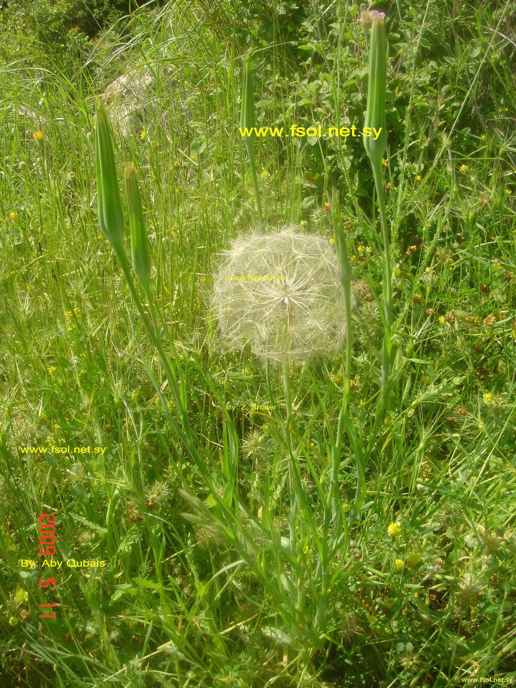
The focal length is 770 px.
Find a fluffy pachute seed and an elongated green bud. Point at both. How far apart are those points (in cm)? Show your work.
Fluffy pachute seed: at (280, 295), depth ≈ 54.3 cm
Elongated green bud: at (107, 181), depth ≈ 39.1 cm
Difference in the image plane ≈ 10.4 cm
Depth difference = 54.3 - 39.1 = 15.2 cm
Distance = √(difference in the image plane² + depth difference²) = √(10.4² + 15.2²) = 18.4 cm
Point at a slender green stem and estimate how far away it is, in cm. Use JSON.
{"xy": [385, 279], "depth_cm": 43.5}
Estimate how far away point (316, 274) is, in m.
0.559
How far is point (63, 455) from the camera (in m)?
0.610
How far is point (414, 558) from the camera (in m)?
0.493
